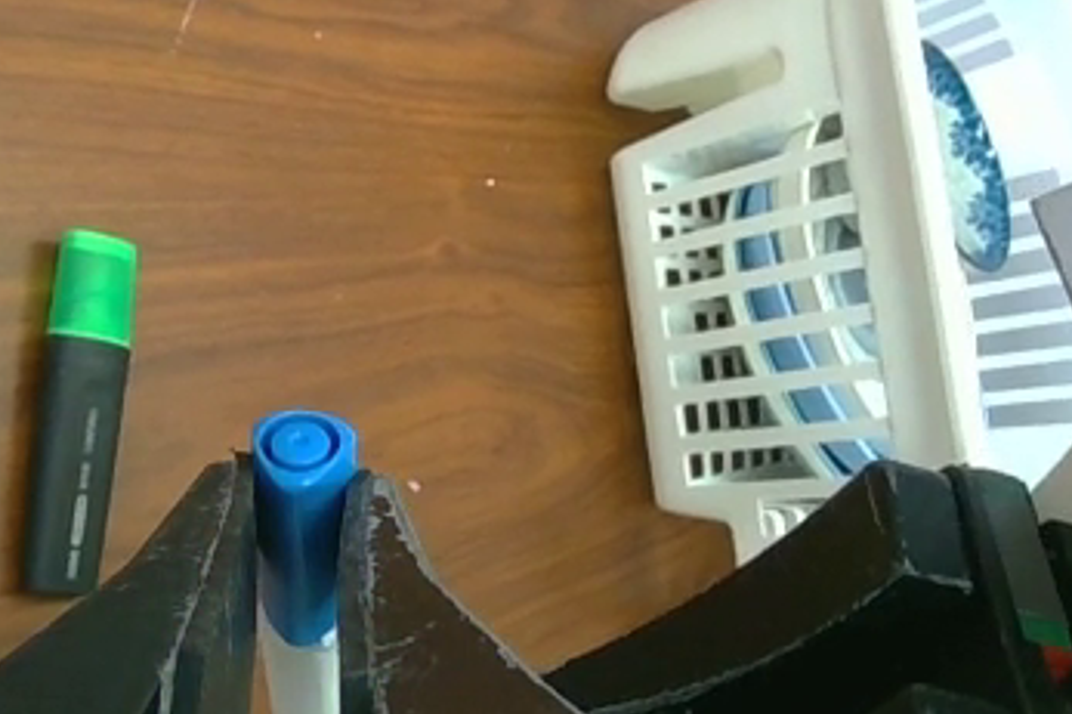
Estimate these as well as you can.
1. Splitting the image down the middle, would the left piece hold more or less of the blue cap near (x=304, y=493) than the right piece?
more
2. Suppose the blue cap near (x=304, y=493) and the green cap near (x=94, y=289) swapped spots. In the image, which side of the green cap near (x=94, y=289) would the blue cap near (x=304, y=493) then be on: left or right?
left
3. Would the green cap near (x=94, y=289) have to move leftward in the picture to reach its centre?
no
